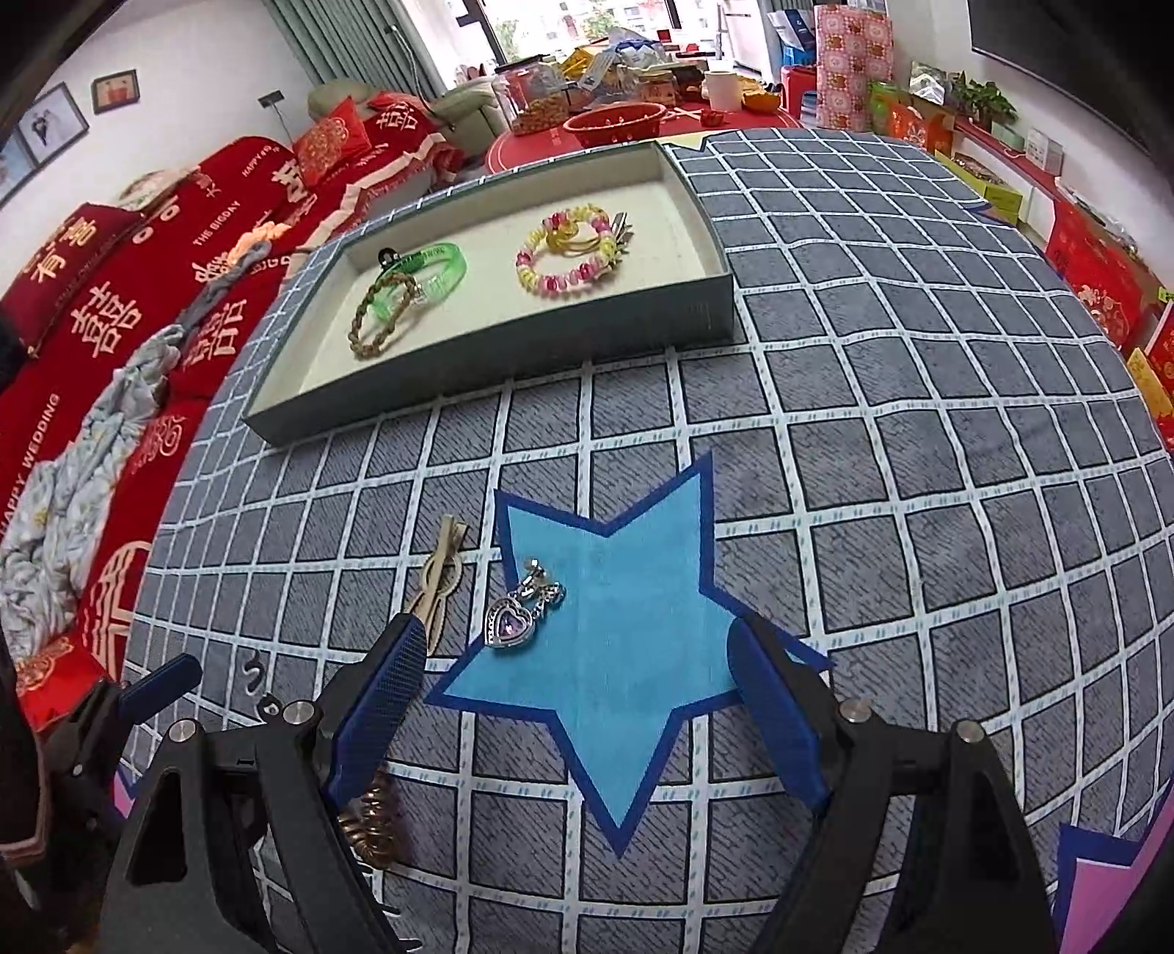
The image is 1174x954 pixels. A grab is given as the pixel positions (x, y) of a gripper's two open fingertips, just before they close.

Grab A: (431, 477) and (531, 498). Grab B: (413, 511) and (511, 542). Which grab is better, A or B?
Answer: B

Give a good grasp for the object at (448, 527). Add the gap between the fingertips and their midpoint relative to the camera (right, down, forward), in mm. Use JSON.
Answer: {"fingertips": [[432, 528], [479, 531]], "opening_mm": 23, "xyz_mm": [-49, 11, 180]}

